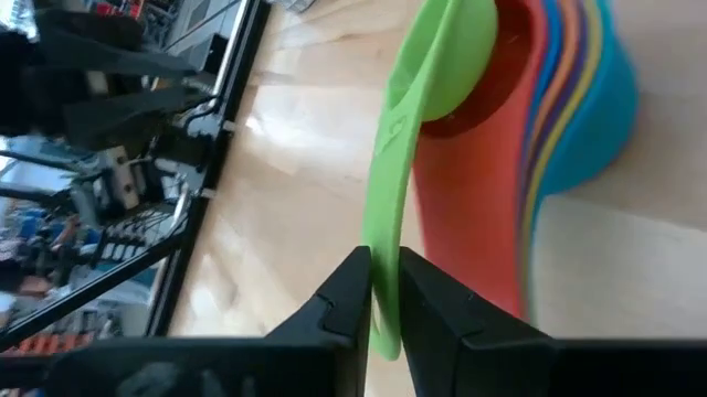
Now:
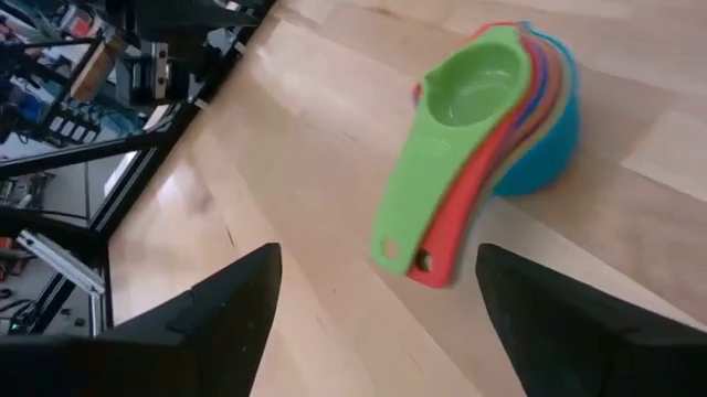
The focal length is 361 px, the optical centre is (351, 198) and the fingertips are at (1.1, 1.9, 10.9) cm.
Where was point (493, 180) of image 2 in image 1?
[535, 179]
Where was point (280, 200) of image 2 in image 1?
[299, 271]
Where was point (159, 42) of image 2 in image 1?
[110, 148]
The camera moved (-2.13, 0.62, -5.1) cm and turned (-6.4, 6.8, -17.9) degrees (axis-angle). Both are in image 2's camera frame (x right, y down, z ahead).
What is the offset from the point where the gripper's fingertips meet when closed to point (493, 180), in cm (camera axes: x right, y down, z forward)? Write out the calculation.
Same point in image 1: (535, 179)
Lens distortion: small
Corrected for the turn = (535, 179) rotated by (6.4, -6.8, 17.9) degrees = (488, 189)
Shift in y = 189 - 180 = 9 px, too small to triangulate
Depth: about 16.7 cm
Right of the camera = (x - centre x) * depth / focal length = (493 - 351) * 16.7 / 361 = 6.6 cm
Down from the camera = (y - centre y) * depth / focal length = (180 - 198) * 16.7 / 361 = -0.8 cm
From the fingertips = (right, down, depth) - fingertips = (6.6, -0.8, 16.7) - (1.1, 1.9, 10.9) = (5.5, -2.7, 5.8) cm
Between the fingers? no
